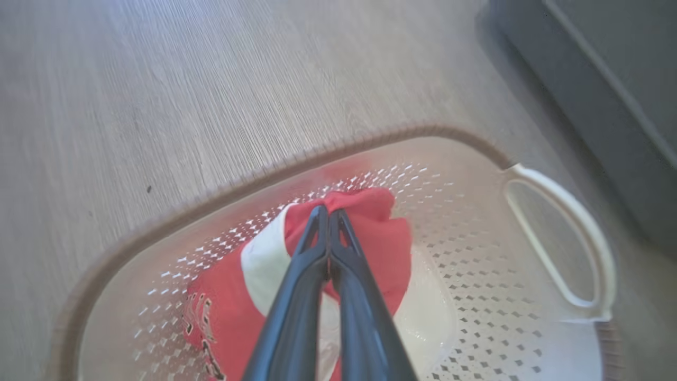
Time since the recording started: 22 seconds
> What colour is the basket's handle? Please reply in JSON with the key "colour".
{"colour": "white"}
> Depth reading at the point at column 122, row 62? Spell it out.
thirty-five centimetres
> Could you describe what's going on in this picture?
A dark two-fingered gripper is reaching into a pale plastic basket with a perforated pattern and a handle. Its tips are at a piece of red and white fabric in the basket. The basket sits on a wood-look floor, with a dark grey object in the upper right corner.
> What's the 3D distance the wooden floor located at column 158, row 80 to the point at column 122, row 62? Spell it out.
six centimetres
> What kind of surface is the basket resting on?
It is resting on a greyish floor with a wood-grain look.
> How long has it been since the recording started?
It has been 22 seconds since the recording started.
